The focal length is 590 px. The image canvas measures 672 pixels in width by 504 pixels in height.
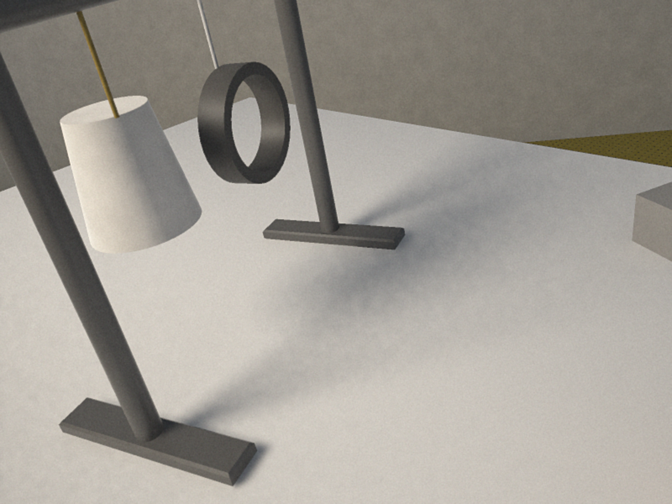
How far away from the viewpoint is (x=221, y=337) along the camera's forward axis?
529 millimetres

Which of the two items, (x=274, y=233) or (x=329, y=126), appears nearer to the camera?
(x=274, y=233)

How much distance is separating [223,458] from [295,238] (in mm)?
307

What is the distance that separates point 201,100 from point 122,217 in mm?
109

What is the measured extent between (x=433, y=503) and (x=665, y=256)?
0.319 metres

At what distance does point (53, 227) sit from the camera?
33.2 centimetres

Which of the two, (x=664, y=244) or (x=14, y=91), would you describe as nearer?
(x=14, y=91)

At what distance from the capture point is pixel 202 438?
40.9cm

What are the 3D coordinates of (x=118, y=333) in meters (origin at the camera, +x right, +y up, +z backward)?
(-0.138, -0.052, -0.378)

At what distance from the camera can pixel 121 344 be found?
1.247 feet

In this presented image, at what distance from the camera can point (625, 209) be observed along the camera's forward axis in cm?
60.0

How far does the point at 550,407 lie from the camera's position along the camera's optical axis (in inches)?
15.59

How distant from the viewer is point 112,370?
38.3cm

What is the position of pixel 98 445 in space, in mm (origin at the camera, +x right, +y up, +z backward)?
(-175, -143, -437)

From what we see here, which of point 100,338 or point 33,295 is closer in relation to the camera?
point 100,338

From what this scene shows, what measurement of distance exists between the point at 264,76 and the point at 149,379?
26.5 centimetres

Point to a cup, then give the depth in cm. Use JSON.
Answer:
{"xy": [127, 176], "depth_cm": 38.6}

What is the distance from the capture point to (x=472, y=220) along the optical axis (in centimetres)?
63.4
